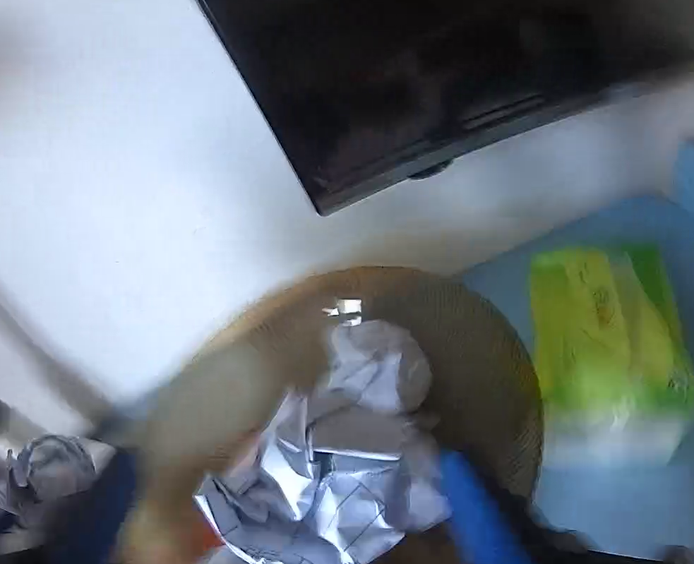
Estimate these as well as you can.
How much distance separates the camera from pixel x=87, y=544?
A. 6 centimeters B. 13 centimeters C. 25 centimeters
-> A
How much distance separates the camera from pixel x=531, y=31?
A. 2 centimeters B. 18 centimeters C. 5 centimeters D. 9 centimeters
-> B
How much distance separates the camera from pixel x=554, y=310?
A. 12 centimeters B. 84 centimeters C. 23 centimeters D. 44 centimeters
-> C
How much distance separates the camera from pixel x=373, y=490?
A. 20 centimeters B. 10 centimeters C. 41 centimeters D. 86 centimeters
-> A
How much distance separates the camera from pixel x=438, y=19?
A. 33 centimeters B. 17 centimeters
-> B
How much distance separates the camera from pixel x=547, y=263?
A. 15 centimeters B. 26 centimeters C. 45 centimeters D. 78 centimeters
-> B
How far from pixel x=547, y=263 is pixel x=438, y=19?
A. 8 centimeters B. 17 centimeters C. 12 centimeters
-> B
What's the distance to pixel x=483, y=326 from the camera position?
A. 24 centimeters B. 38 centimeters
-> A
